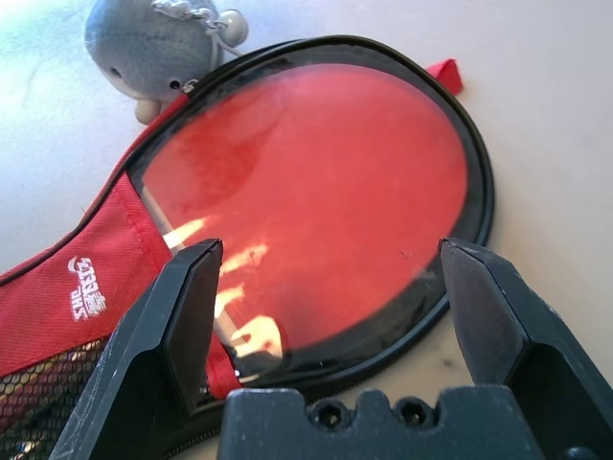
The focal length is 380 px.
Prompt: Looking at this photo, what's the depth of the ping-pong paddle at [316, 193]?
Response: Approx. 19.5 centimetres.

Prompt: Looking at this photo, what's the depth of the point at [16, 39]?
Response: Approx. 32.8 centimetres.

Prompt: Looking at this photo, what's the depth of the point at [443, 345]?
Response: Approx. 16.9 centimetres.

Prompt: Looking at this photo, what's the depth of the point at [510, 29]?
Response: Approx. 24.9 centimetres.

Prompt: Looking at this photo, what's the depth of the point at [263, 291]?
Response: Approx. 17.6 centimetres.

Prompt: Looking at this photo, what's the depth of the point at [92, 275]?
Response: Approx. 18.2 centimetres.

Prompt: Between the ping-pong paddle at [316, 193] and the point at [16, 39], what's the distance?
Response: Approx. 32.5 centimetres.

